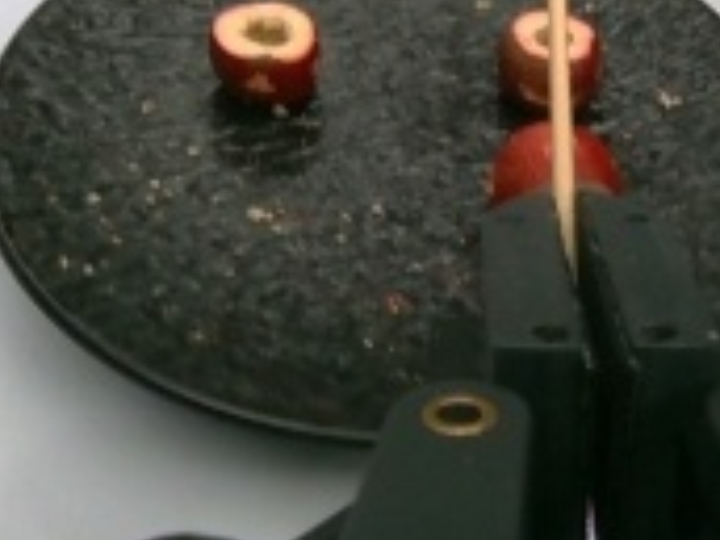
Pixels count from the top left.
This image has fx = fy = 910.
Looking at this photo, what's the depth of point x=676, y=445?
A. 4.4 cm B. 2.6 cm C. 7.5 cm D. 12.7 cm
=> C.
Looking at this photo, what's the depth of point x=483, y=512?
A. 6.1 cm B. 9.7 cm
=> A.
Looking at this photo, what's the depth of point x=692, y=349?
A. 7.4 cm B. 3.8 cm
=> A.
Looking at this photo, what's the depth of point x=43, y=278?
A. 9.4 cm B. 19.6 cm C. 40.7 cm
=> B.
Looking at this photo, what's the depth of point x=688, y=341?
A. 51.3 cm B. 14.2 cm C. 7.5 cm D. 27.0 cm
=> C.
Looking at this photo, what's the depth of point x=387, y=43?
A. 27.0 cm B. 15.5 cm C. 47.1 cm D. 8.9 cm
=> A.
